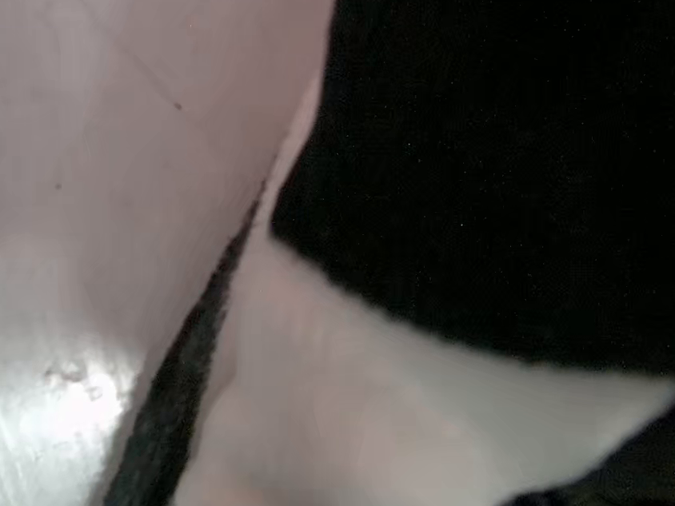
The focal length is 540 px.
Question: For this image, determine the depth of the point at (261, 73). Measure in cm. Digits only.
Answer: 9.2

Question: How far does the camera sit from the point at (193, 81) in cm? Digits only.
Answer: 8.9

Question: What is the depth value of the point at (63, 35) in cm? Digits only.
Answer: 7.9

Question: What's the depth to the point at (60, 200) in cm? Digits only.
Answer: 8.8

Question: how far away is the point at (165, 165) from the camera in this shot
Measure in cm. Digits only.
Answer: 9.2

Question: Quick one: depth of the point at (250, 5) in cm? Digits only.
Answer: 8.8

